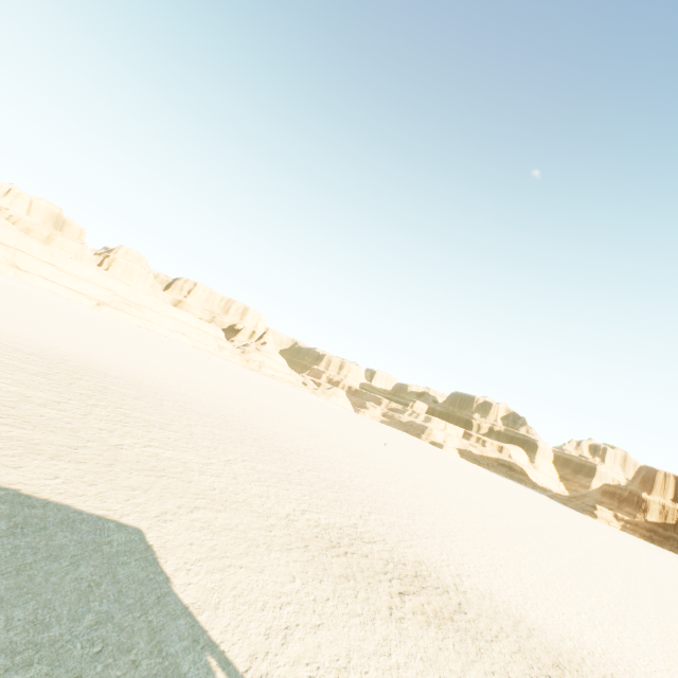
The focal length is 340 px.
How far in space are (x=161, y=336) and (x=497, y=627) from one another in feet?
259

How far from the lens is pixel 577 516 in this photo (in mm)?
61219

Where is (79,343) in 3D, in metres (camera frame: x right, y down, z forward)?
(-18.22, 0.34, 23.84)

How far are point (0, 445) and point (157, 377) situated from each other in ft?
55.5

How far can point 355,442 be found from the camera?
110ft

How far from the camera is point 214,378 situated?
37.7 meters

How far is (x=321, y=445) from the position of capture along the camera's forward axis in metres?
23.7

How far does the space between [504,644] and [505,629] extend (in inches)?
33.4

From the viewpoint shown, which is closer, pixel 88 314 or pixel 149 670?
pixel 149 670

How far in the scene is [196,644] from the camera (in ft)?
14.8

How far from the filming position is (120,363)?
22594 mm

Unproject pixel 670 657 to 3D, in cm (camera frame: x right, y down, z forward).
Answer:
(1094, 1052, 1120)

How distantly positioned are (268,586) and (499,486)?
2309 inches

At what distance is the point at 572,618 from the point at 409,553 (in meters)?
5.87

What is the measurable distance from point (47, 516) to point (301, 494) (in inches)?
303

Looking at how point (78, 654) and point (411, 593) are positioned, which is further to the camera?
point (411, 593)

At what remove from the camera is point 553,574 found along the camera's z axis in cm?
1537

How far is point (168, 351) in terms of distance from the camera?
4875cm

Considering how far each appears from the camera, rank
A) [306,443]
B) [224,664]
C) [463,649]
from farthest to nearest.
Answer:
1. [306,443]
2. [463,649]
3. [224,664]

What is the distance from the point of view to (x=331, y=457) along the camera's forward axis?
20969mm

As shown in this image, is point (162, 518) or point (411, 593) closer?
point (162, 518)

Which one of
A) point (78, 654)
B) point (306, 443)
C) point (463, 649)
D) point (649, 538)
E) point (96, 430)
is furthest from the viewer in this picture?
point (649, 538)

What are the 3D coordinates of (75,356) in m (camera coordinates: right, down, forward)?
(-14.84, 0.99, 19.11)
